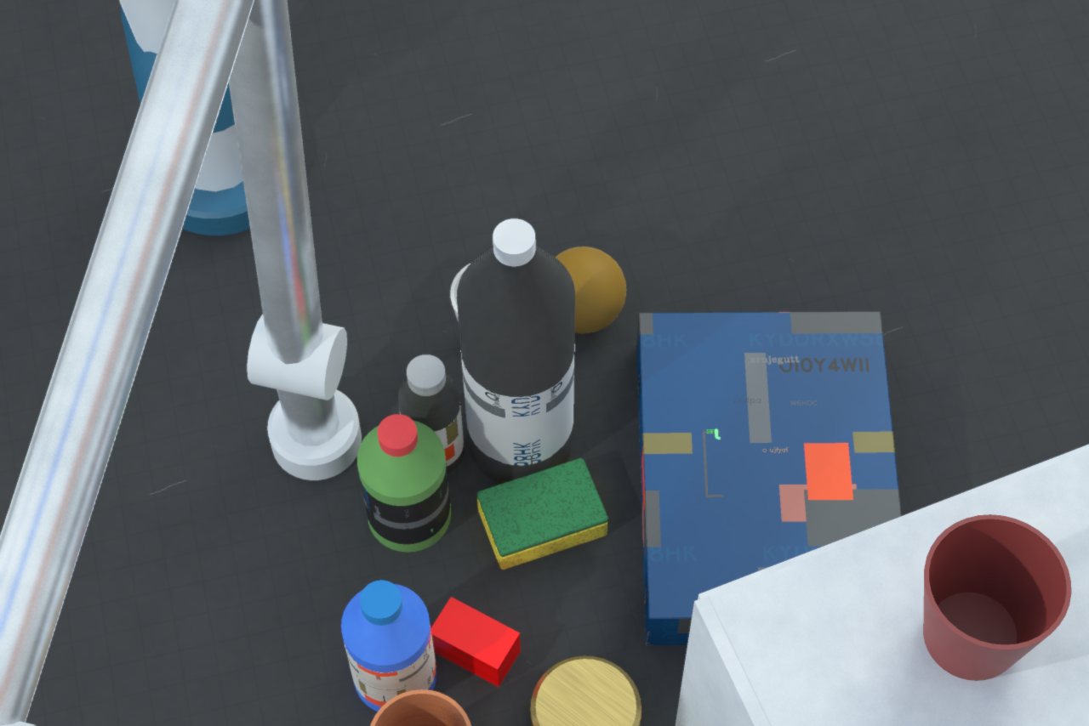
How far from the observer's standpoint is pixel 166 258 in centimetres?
114.8

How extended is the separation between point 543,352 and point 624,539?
231 millimetres

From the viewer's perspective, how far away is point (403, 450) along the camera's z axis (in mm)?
1517

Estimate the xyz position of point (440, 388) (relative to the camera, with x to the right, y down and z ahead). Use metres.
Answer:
(-0.081, 0.020, 1.562)

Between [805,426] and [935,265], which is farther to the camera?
[935,265]

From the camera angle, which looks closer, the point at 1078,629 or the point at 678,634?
the point at 1078,629

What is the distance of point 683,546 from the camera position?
157.0 cm

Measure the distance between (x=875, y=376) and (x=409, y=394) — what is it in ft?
1.266

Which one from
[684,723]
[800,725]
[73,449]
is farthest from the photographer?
[684,723]

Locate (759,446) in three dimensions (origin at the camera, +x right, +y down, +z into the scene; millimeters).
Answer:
(173, 68, 1613)

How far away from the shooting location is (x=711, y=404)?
1.633m

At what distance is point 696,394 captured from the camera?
64.47 inches

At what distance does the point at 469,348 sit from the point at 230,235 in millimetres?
379

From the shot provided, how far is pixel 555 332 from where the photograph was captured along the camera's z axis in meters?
1.462

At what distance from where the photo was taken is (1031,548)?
122.6 centimetres

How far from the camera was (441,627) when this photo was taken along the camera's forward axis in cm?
155.6

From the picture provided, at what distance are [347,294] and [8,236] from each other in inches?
12.30
